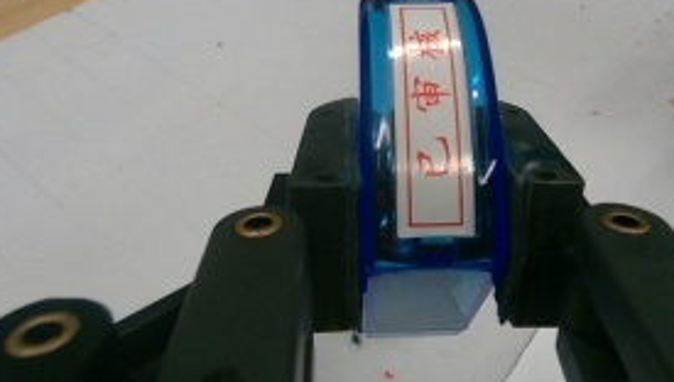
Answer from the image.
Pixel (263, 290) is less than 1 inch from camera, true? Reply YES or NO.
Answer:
NO.
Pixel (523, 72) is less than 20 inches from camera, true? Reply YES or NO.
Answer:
YES.
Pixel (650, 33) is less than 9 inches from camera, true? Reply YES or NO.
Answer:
NO.
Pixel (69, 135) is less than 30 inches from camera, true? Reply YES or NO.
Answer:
YES.
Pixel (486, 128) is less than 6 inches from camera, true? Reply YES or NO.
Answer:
YES.
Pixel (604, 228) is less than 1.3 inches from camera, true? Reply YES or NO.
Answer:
NO.
